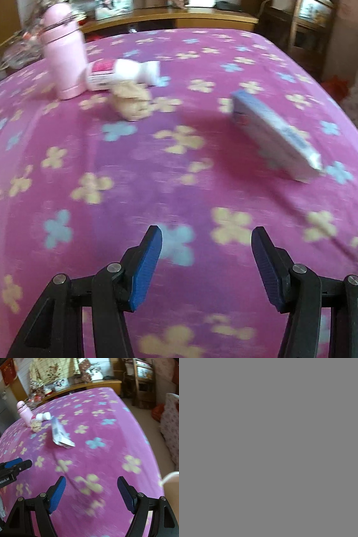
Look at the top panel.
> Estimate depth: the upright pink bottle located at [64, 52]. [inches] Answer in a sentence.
The upright pink bottle located at [64, 52] sits about 8.3 inches away.
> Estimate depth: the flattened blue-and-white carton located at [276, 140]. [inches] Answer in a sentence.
The flattened blue-and-white carton located at [276, 140] sits about 6.7 inches away.
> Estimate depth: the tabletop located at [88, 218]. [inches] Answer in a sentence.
The tabletop located at [88, 218] sits about 6.5 inches away.
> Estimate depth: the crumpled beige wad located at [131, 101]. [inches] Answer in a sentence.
The crumpled beige wad located at [131, 101] sits about 8.2 inches away.
